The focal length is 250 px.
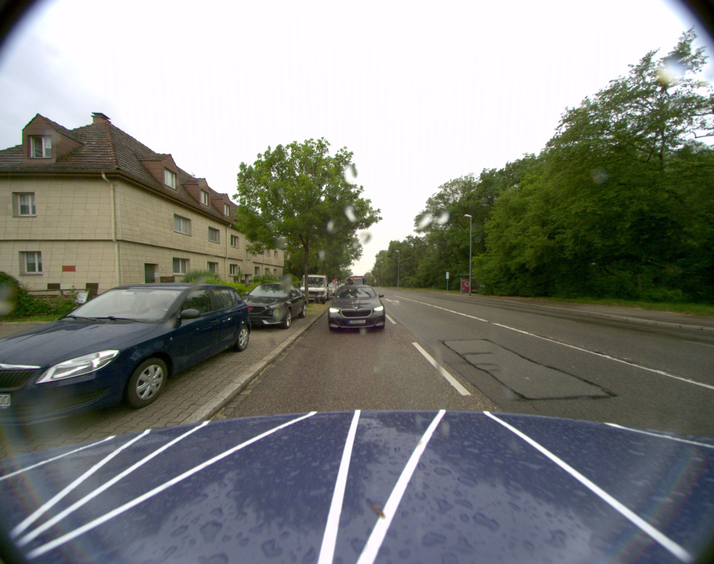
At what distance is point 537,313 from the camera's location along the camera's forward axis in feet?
42.6

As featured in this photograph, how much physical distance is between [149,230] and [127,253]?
1805mm

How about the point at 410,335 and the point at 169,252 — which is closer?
the point at 410,335

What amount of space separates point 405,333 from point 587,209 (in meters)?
12.4

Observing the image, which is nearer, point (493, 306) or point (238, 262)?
point (493, 306)

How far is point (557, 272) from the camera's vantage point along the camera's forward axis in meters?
21.8

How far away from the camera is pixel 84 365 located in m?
2.54

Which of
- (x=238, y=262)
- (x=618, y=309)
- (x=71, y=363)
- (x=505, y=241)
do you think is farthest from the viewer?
(x=505, y=241)

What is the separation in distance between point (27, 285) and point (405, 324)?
1717cm

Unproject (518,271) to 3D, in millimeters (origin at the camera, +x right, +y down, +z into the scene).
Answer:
(16258, -1345, 25426)

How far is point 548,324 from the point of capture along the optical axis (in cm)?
955

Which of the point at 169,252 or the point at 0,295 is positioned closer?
the point at 0,295

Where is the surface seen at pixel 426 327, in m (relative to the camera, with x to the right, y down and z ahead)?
(2.47, 1.53, 9.07)

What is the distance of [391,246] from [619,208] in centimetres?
6561

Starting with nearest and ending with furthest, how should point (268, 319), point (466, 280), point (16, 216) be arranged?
point (268, 319) < point (16, 216) < point (466, 280)

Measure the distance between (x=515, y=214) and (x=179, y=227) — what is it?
95.3 ft

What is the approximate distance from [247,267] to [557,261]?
28.9m

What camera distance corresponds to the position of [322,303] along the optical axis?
19991 millimetres

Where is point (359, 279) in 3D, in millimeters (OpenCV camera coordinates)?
(91, -880, 39990)

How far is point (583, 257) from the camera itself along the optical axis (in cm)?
2145

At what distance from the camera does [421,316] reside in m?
12.0

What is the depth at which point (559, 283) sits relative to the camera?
22.0 meters

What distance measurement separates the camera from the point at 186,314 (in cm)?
531
